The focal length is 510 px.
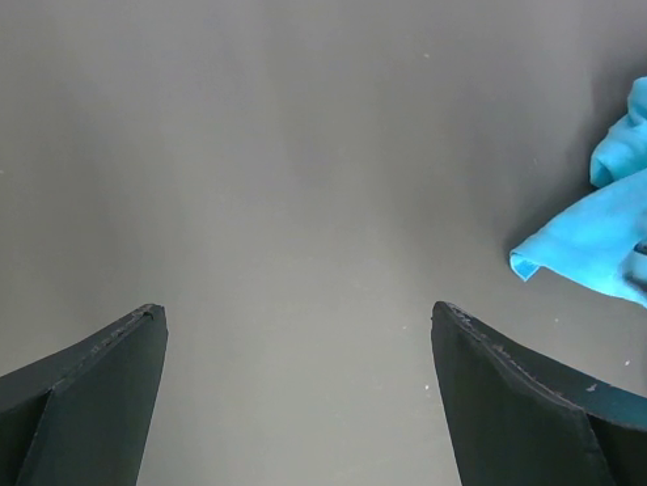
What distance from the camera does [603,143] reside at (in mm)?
331

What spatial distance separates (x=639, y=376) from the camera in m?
0.38

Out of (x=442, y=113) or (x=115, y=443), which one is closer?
(x=115, y=443)

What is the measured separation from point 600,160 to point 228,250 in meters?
0.24

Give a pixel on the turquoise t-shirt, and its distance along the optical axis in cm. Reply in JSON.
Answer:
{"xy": [641, 223], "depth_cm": 30.1}

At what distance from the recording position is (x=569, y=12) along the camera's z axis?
33.1 centimetres

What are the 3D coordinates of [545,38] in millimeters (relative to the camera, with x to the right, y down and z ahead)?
(140, -129, 330)

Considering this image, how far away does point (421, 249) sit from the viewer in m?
0.33

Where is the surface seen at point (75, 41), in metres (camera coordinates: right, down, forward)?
(-0.140, -0.114, 0.279)

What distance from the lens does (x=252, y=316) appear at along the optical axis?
0.32 m

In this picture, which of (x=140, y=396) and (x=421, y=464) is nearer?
(x=140, y=396)

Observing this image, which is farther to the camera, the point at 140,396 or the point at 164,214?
the point at 164,214

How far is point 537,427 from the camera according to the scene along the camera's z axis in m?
0.08

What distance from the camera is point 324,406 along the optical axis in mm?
336

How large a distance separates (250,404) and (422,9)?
268 millimetres

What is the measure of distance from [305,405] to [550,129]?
240 millimetres

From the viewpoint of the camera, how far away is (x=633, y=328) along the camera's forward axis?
14.56 inches

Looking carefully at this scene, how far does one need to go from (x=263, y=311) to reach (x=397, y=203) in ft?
0.35
